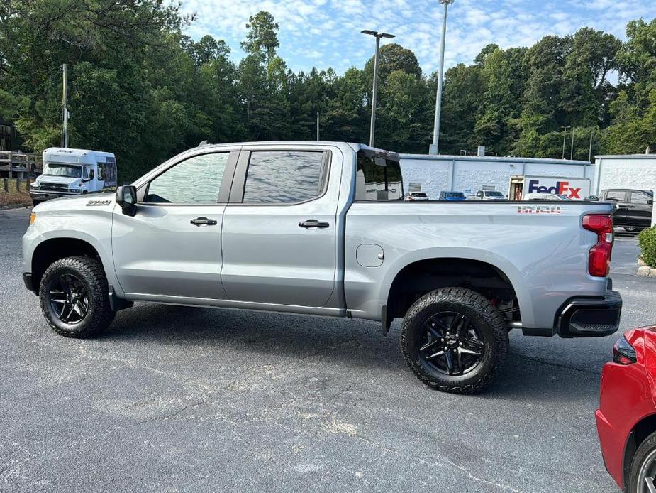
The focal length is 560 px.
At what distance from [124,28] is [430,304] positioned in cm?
1873

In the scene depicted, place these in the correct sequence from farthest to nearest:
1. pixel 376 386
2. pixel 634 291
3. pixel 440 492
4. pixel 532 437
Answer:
pixel 634 291
pixel 376 386
pixel 532 437
pixel 440 492

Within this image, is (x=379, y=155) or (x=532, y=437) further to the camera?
(x=379, y=155)

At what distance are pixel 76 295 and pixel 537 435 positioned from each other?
4.36 m

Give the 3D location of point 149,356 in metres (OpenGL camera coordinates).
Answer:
(-1.62, -1.00, -5.12)

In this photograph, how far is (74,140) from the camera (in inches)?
1389

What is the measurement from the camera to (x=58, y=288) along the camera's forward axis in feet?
18.5

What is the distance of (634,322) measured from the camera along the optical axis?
6734 millimetres

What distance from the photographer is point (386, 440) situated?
3576 mm

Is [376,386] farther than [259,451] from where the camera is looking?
Yes

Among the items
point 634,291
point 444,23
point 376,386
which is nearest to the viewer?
point 376,386

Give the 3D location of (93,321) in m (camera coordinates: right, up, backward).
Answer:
(-2.27, -0.72, -5.45)

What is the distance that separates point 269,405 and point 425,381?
4.07 ft

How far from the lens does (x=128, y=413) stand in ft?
12.7

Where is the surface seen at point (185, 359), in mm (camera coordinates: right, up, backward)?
(-1284, -1012, -5070)

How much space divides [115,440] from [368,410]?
170 centimetres

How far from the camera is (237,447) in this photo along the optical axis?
3430 millimetres

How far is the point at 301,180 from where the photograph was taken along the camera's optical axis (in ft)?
16.0

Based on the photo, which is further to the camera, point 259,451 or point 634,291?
point 634,291

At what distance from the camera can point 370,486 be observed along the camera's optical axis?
9.93ft

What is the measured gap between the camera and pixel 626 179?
91.4 ft

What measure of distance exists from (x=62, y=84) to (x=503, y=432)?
1402 inches

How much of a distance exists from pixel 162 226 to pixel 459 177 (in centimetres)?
3690
